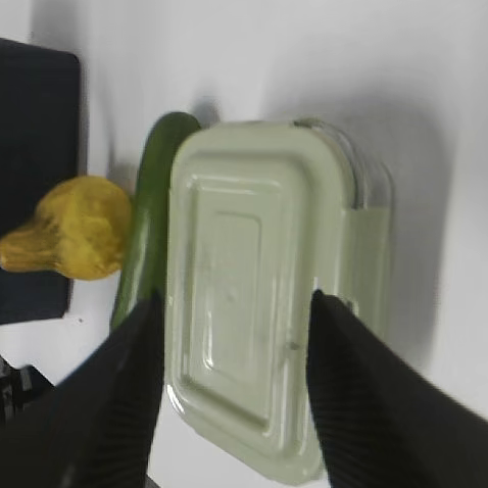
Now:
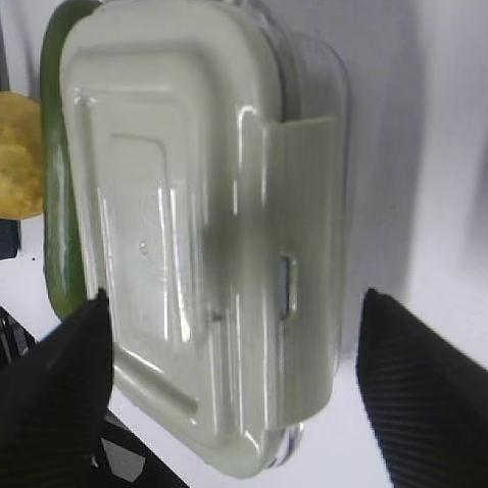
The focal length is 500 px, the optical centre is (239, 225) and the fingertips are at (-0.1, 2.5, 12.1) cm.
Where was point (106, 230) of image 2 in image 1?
[197, 282]
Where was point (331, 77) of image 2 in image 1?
[383, 183]
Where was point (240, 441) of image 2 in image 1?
[303, 451]
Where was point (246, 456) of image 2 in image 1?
[306, 464]
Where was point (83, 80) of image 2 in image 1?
[198, 172]
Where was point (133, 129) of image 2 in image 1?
[235, 208]
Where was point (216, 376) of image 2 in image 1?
[288, 395]
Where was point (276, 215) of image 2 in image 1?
[345, 273]
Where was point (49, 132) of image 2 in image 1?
[140, 208]
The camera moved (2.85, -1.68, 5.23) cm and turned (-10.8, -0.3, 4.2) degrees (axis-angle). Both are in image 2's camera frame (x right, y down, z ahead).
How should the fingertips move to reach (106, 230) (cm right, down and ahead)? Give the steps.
Match in image 1: (197, 282)
Lens distortion: small
With the camera's turn undone = (197, 282) rotated by (10.8, 0.3, -4.2) degrees = (201, 190)
Disparity in x = 201 − 106 = 95 px
Pixels from centre = 201 − 239 = -38 px
Depth = (focal length × move right − pixels from centre × move ahead) / disparity = (500 × 2.85 − (-38) × 5.23) / 95 = (1425 − (-198.74)) / 95 = 1623.74 / 95 = 17.1 cm
Right of the camera = (x − centre x) × depth / focal length = (106 − 239) × 17.1 / 500 = -4.5 cm
Down from the camera = (y − centre y) × depth / focal length = (230 − 225) × 17.1 / 500 = 0.2 cm
Offset = (right, down, depth) − fingertips = (-4.5, 0.2, 17.1) − (-0.1, 2.5, 12.1) = (-4.4, -2.3, 5.0) cm
Is that point where the fingertips would close? no
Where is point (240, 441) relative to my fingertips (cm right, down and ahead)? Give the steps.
Match in image 1: (303, 451)
Lens distortion: small
With the camera's turn undone = (303, 451) rotated by (10.8, 0.3, -4.2) degrees = (314, 341)
Disparity in y = 341 − 441 = -100 px
Pixels from centre = 341 − 225 = 116 px
Depth = (focal length × move down − pixels from centre × move ahead) / disparity = (500 × (-1.68) − 116 × 5.23) / (-100) = (-840 − 606.68) / (-100) = -1446.68 / (-100) = 14.5 cm
Right of the camera = (x − centre x) × depth / focal length = (240 − 239) × 14.5 / 500 = 0.0 cm
Down from the camera = (y − centre y) × depth / focal length = (441 − 225) × 14.5 / 500 = 6.3 cm
Offset = (right, down, depth) − fingertips = (0.0, 6.3, 14.5) − (-0.1, 2.5, 12.1) = (0.1, 3.8, 2.4) cm
Is that point where the fingertips would close? no
